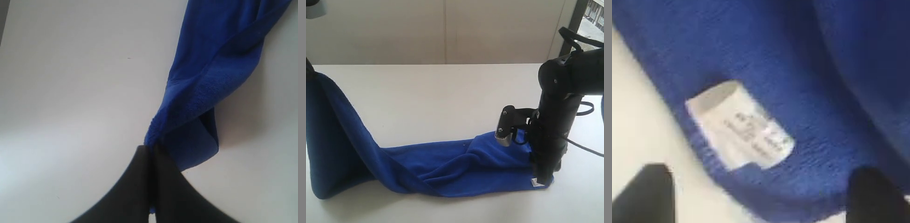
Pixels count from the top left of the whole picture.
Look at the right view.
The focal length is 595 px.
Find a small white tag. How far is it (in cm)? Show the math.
Pixel: (739, 131)
Opposite edges: (711, 88), (769, 167)
Size in pixels = √((769 - 711)² + (167 - 88)²) = 98 px
True size ≈ 2.8 cm
Distance from the camera = focal length · true size / size in pixels = 595 · 2.8 / 98 = 17.0 cm
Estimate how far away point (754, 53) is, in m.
0.159
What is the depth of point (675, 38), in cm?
15.7
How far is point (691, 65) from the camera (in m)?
0.160
